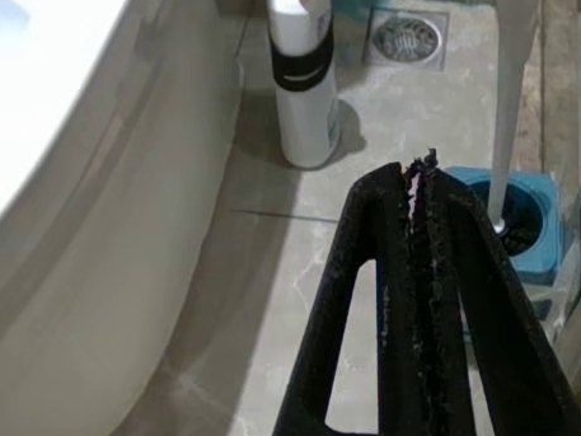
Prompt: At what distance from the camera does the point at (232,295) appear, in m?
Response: 0.848

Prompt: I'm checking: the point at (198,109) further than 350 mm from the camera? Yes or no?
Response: Yes

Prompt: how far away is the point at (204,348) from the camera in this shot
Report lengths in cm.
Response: 82.0

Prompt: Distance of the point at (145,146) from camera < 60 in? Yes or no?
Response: Yes

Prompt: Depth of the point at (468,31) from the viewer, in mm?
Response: 1024

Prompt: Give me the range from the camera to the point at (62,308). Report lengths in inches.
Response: 24.0

